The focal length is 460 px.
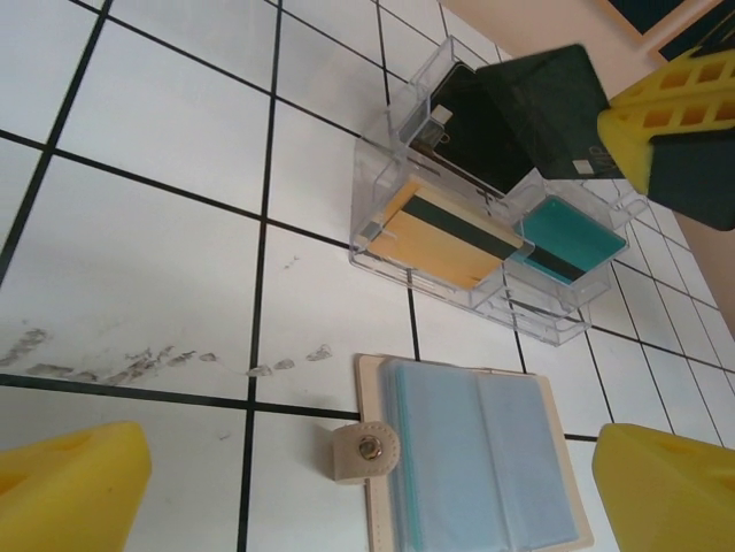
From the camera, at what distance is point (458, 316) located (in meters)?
0.304

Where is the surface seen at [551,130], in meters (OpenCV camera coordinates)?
(0.097, -0.077, 0.235)

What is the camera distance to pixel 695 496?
6.7cm

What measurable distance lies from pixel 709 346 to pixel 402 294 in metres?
0.494

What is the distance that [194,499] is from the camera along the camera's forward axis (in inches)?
6.62

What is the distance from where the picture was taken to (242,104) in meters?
0.275

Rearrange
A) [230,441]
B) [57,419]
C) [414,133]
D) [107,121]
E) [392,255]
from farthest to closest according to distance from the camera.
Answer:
[392,255]
[414,133]
[107,121]
[230,441]
[57,419]

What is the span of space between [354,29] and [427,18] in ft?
0.492

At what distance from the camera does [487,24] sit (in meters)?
0.587

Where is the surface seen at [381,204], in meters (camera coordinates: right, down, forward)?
(0.009, -0.042, 0.258)

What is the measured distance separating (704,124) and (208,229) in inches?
8.31

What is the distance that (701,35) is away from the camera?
0.631 m

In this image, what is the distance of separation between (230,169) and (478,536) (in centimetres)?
22.8

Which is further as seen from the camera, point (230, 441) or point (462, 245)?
point (462, 245)

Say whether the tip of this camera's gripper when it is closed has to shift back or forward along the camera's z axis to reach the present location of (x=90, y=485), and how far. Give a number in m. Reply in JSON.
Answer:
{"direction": "back", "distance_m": 0.017}

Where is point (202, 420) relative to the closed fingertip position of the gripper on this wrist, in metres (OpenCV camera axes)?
(-0.067, 0.023, 0.089)

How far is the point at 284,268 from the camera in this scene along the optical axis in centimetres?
23.9

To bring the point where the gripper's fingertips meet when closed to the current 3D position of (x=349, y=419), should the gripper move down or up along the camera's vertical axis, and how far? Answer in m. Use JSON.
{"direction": "down", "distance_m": 0.034}

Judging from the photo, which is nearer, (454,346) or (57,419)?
(57,419)

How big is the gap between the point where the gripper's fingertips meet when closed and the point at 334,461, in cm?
12.4

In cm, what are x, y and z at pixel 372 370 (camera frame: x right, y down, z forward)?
(0.4, 4.9, 24.1)

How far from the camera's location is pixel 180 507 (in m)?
0.165

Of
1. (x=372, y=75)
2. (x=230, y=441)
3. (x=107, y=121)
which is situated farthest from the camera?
(x=372, y=75)

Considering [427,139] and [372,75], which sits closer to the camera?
[427,139]

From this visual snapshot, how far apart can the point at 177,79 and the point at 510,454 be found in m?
0.286

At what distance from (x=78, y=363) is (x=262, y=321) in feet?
0.254

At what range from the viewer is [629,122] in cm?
18.6
